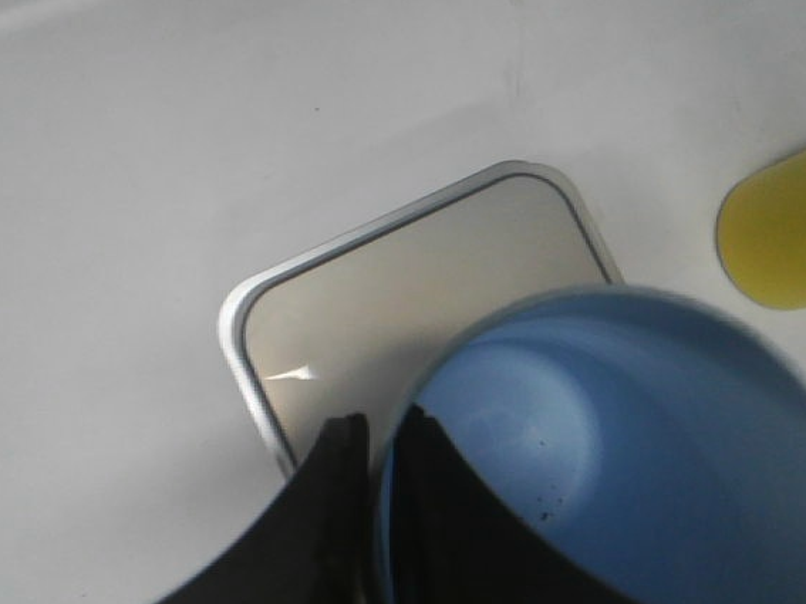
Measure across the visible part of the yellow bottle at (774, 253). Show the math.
True span ≈ 5.8 cm
Endpoints: (774, 165), (774, 307)
Apparent span = 307 - 165 = 142 px
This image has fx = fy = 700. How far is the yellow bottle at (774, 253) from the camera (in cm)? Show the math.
Distance = focal length * true span / apparent span = 700 * 5.8 / 142 = 28.6 cm
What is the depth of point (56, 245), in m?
0.269
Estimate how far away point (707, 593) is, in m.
0.160
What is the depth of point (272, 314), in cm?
24.0
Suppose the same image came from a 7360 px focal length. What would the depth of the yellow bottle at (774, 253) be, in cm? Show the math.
Distance = focal length * true span / apparent span = 7360 * 5.8 / 142 = 300.6 cm
